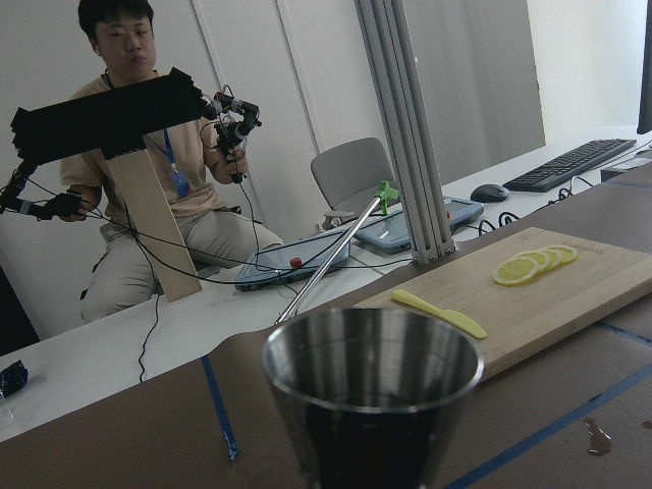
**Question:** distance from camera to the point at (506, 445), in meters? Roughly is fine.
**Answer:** 0.39 meters

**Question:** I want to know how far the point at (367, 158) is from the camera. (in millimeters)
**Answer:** 2386 millimeters

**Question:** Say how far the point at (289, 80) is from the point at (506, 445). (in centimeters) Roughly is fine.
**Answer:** 247 centimeters

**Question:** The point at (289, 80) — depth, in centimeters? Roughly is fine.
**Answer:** 259 centimeters

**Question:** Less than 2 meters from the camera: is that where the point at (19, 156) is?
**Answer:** yes

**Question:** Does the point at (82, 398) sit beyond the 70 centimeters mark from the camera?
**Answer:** yes

